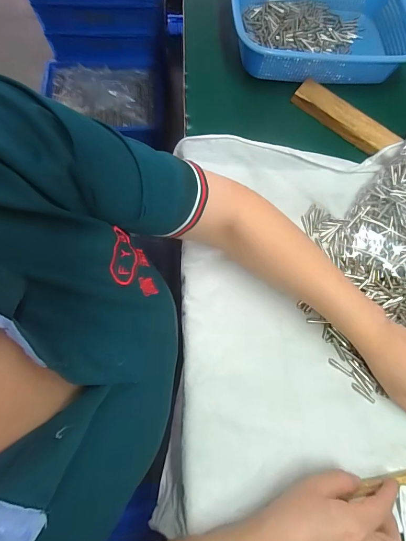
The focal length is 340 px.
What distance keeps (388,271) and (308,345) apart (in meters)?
0.135

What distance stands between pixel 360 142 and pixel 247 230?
27.8 centimetres

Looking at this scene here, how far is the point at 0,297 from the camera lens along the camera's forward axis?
0.176m

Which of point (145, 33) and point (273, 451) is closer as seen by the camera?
point (273, 451)

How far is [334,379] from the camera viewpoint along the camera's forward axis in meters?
0.400

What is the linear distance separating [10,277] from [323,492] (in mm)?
324

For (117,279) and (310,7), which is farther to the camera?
(310,7)

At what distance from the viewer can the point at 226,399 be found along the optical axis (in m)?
0.388

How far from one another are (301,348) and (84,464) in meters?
0.249

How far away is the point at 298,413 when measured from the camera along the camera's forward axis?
39.1 cm

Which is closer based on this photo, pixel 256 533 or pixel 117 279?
pixel 117 279

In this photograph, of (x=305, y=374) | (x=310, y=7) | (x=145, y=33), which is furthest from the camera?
(x=145, y=33)

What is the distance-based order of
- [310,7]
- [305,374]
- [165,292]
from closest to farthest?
[165,292]
[305,374]
[310,7]

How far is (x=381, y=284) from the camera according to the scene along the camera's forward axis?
41.7 centimetres

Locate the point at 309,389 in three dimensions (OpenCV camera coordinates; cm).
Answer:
(12.2, 12.8, 39.8)

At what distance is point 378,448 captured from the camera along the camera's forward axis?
1.253ft

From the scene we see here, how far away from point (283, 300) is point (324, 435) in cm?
14.5

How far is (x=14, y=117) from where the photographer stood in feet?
0.622

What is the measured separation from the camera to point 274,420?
385mm

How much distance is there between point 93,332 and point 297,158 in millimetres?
366

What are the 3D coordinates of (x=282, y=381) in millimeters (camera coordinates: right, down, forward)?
(91, 118, 396)

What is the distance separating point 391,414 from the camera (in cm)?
39.0

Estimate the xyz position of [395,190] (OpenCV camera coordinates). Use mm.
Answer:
(257, -109, 422)
